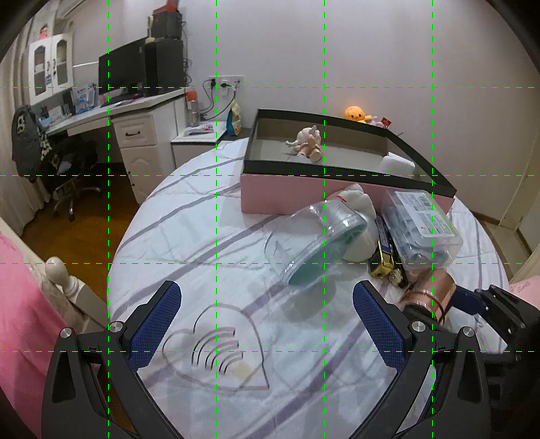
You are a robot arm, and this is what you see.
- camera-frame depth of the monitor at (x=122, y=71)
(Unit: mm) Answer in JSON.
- {"estimate_mm": 941}
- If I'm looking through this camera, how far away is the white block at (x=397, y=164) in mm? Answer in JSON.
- {"estimate_mm": 219}
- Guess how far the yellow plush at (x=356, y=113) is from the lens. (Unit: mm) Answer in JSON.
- {"estimate_mm": 1079}
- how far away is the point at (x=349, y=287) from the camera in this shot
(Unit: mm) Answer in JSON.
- {"estimate_mm": 153}
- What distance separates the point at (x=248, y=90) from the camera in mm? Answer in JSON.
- {"estimate_mm": 1215}
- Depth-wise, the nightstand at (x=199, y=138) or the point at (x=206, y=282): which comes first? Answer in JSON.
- {"estimate": "point at (x=206, y=282)"}
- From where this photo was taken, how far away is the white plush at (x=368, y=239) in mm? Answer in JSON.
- {"estimate_mm": 152}
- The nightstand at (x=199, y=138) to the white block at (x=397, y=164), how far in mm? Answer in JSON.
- {"estimate_mm": 1139}
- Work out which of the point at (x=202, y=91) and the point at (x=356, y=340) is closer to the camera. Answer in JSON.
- {"estimate": "point at (x=356, y=340)"}
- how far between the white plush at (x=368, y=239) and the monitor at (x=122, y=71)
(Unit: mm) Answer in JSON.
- {"estimate_mm": 1776}
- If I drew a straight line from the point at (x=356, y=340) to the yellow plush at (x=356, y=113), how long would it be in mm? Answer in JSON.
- {"estimate_mm": 1325}
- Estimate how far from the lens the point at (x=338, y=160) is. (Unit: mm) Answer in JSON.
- {"estimate_mm": 328}
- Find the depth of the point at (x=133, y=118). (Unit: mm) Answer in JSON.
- {"estimate_mm": 859}
